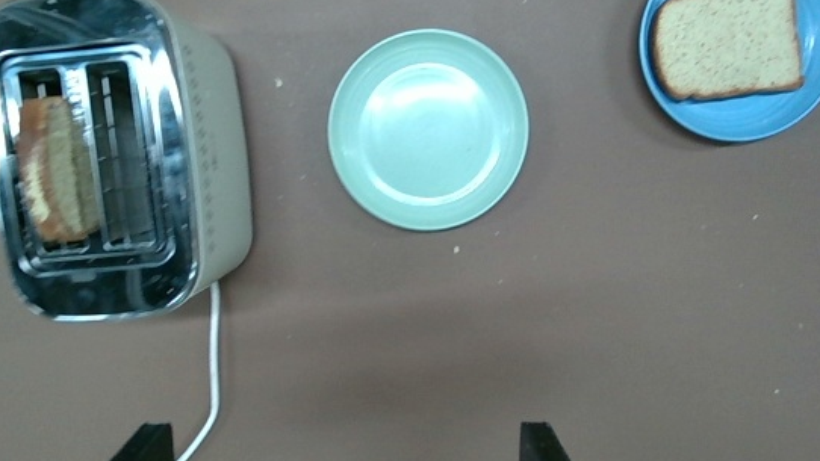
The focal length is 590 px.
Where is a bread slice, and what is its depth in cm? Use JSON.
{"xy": [725, 40], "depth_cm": 56.5}
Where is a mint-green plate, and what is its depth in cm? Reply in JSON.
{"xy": [430, 117], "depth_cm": 60.0}
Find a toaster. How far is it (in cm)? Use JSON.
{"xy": [147, 85], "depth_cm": 43.0}
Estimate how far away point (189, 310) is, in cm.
63.4
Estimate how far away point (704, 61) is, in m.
0.568
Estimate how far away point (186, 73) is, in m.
0.452
